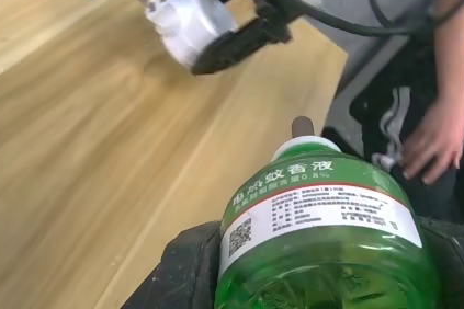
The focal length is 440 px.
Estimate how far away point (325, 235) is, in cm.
7.0
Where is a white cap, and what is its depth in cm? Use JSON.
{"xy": [190, 18], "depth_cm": 32.4}
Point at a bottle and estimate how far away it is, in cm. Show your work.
Pixel: (329, 286)
Edge pixels: (220, 248), (433, 267)
Size in the image = √((433 − 220)² + (267 − 248)²) = 214 px
True size ≈ 3.8 cm
Depth = focal length × true size / size in the image = 440 × 3.8 / 214 = 7.8 cm
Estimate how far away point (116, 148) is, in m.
0.311
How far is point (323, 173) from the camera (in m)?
0.080
